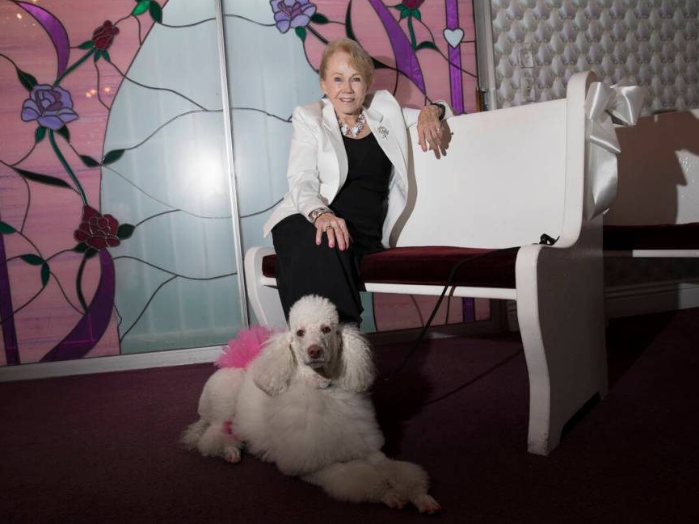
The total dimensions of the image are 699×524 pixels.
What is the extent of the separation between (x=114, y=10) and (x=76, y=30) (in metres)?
0.20

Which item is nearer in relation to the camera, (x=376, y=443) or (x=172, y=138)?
(x=376, y=443)

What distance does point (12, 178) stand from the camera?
2606 millimetres

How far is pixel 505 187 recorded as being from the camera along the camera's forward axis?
6.42ft

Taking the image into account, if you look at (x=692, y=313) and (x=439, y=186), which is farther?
(x=692, y=313)

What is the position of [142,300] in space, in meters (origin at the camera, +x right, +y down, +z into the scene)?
(-1.05, 0.20, 2.75)

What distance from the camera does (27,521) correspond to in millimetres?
1241

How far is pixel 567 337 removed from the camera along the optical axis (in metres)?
1.53

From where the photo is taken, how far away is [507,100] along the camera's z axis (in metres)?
2.93

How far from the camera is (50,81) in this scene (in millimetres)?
2595

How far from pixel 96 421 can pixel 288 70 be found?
1850 mm

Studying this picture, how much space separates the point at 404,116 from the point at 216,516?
1.52m

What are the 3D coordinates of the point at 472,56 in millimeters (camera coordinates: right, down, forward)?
(659, -1101, 2901)

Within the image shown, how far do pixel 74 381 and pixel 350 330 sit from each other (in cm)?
182

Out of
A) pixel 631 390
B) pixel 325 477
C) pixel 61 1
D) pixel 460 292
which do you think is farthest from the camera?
pixel 61 1

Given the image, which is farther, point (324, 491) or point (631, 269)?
point (631, 269)

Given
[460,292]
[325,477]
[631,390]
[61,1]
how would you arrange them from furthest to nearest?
[61,1] → [631,390] → [460,292] → [325,477]

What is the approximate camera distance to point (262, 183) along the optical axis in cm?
278

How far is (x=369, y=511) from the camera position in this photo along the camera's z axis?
3.89 feet

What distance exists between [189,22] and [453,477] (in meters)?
2.41

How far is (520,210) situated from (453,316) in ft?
3.87

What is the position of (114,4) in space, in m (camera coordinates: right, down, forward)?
(-1.13, -1.24, 2.61)

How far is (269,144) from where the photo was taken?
2.76m
